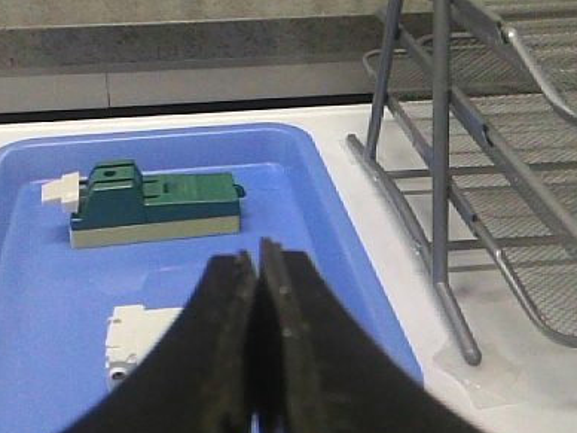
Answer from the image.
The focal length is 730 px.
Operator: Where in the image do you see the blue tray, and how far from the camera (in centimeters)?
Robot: (5, 329), 44.4 centimeters
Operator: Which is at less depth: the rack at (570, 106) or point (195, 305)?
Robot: Point (195, 305).
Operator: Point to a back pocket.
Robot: This photo doesn't show any back pocket.
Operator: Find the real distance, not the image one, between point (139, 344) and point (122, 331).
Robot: 1.5 centimeters.
